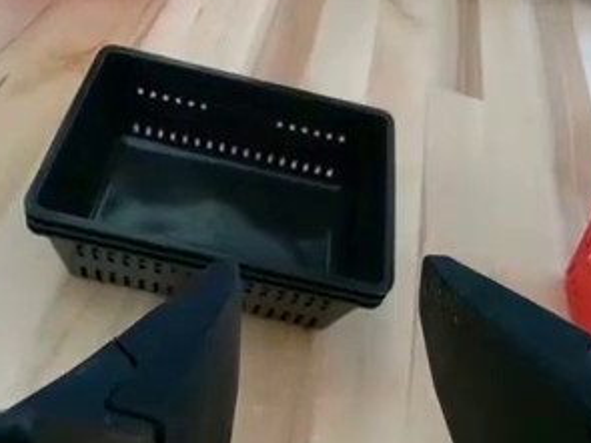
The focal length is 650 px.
(1) Depth of the surface at (x=65, y=395) from the viewer? Use a full sentence.
Solution: The camera sees the surface at (x=65, y=395) at a depth of 6.3 cm.
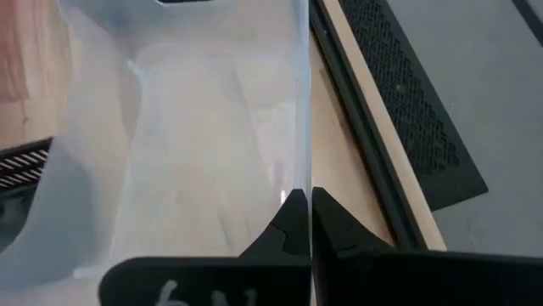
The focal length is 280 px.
(2) Depth of the surface at (x=456, y=157) from the viewer? Use a full sentence.
Solution: The camera sees the surface at (x=456, y=157) at a depth of 54.2 cm.
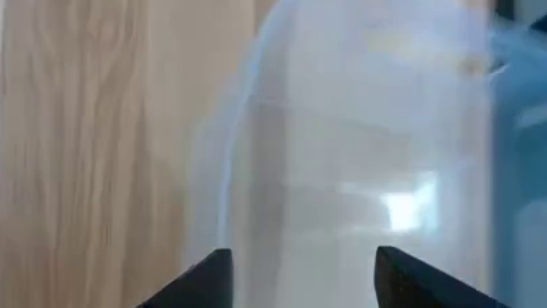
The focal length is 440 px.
(3) Depth of the surface at (x=451, y=160) from the viewer? Use a full sentence.
Solution: The camera sees the surface at (x=451, y=160) at a depth of 23.4 cm.
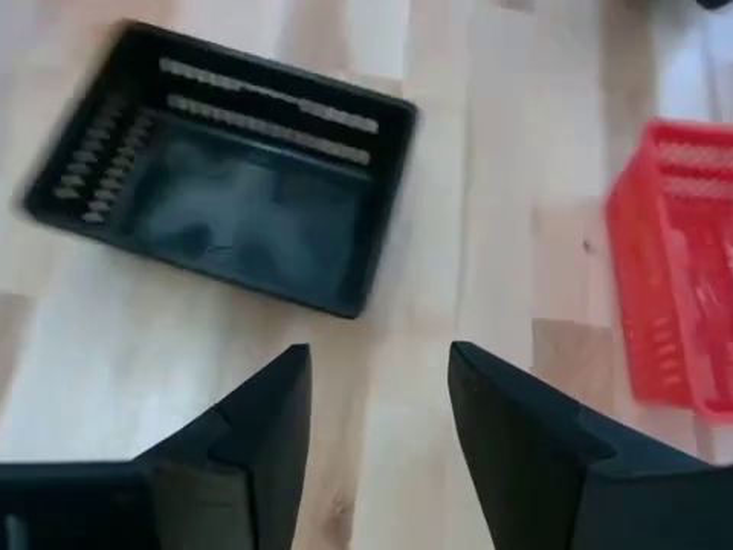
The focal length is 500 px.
(4) Depth of the surface at (x=428, y=207) from the viewer? Use a full sentence.
Solution: The camera sees the surface at (x=428, y=207) at a depth of 29.8 cm.
